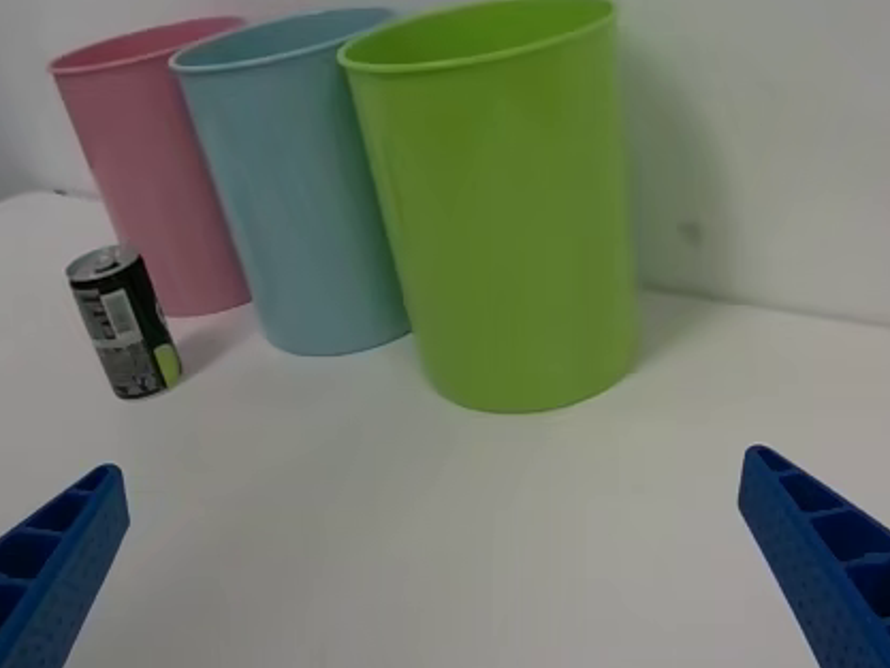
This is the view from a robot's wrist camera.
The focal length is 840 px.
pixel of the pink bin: (150, 163)
